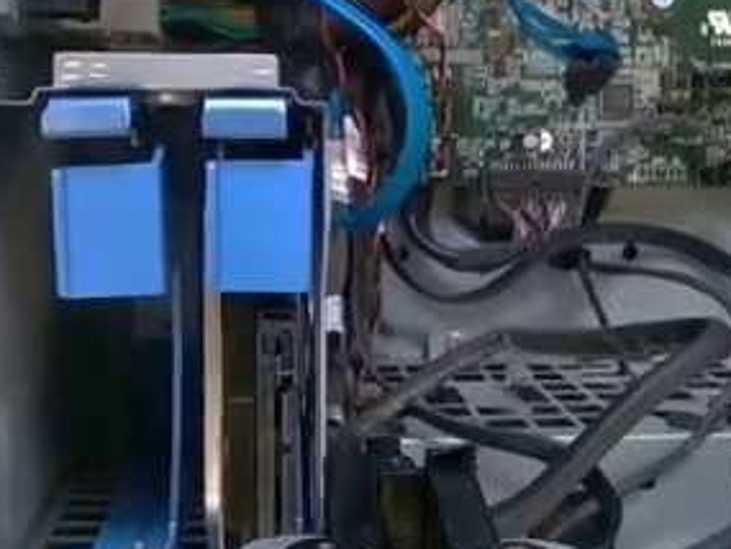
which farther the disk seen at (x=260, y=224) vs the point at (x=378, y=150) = The point at (x=378, y=150)
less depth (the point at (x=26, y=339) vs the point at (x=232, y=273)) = The point at (x=232, y=273)
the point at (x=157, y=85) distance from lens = 7.7 in
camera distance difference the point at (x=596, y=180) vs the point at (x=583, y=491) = 3.0 in
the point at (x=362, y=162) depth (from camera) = 11.1 in
